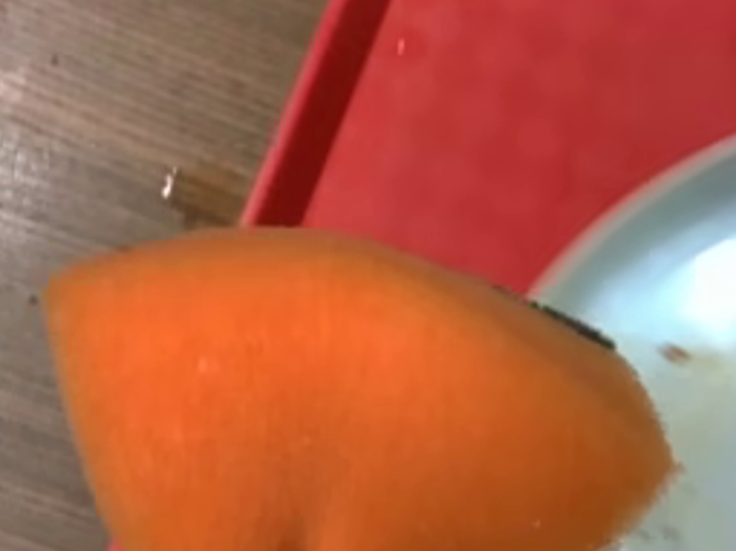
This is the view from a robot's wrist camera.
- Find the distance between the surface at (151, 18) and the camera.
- It's 249 mm away.
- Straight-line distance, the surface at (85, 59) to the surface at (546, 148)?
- Approximately 125 mm.
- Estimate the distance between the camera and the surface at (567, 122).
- About 254 mm from the camera.
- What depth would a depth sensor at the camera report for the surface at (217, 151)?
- Looks like 247 mm.
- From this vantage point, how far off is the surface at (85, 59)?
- Approximately 246 mm.
